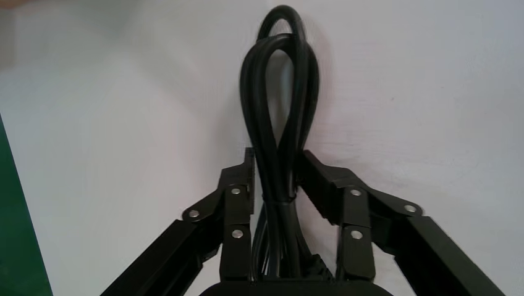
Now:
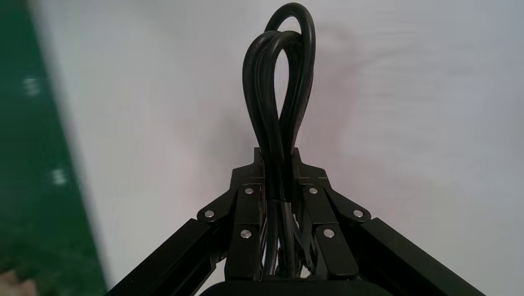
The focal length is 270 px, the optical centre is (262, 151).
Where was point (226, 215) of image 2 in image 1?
on the gripper
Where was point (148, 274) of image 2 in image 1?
on the gripper
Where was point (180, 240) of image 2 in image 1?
on the gripper
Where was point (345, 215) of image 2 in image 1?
on the gripper
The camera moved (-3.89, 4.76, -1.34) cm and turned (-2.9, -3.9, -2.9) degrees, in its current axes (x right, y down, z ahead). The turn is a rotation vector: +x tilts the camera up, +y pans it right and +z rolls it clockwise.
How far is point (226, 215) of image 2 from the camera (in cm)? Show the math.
In image 1: it moves with the camera, so can't triangulate
Estimated depth ≈ 10.7 cm
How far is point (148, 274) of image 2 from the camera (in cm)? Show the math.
In image 1: it moves with the camera, so can't triangulate
Estimated depth ≈ 7.9 cm
